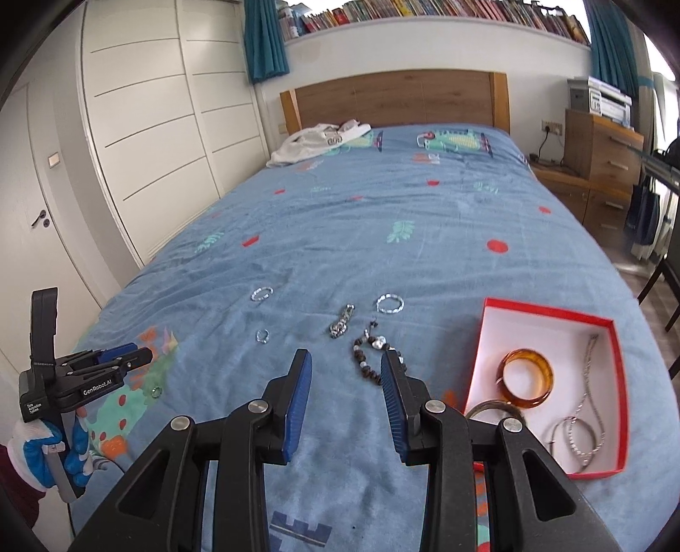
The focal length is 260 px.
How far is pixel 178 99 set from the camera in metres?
0.963

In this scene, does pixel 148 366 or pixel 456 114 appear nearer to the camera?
pixel 148 366

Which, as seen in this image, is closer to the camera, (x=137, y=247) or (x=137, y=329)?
(x=137, y=329)

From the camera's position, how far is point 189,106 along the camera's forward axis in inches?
41.50

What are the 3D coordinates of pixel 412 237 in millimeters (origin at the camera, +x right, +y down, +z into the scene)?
(131, -103, 503)

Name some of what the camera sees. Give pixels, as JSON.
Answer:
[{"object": "chain", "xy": [589, 374]}, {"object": "beaded bracelet", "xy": [369, 361]}, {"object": "amber bangle", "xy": [527, 378]}]

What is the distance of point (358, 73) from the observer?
1308mm

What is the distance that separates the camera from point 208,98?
46.15 inches

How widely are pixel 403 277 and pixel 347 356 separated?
167 mm

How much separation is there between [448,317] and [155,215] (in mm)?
1382

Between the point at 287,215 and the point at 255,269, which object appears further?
the point at 287,215

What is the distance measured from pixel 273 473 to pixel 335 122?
1900 millimetres

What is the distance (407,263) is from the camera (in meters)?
0.437

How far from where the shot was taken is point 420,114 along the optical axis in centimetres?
134.6

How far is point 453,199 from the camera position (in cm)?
62.3

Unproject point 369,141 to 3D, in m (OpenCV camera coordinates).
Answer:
(0.127, -0.794, 1.235)

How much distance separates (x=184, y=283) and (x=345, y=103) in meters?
1.591

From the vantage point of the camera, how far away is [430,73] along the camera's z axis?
1146mm
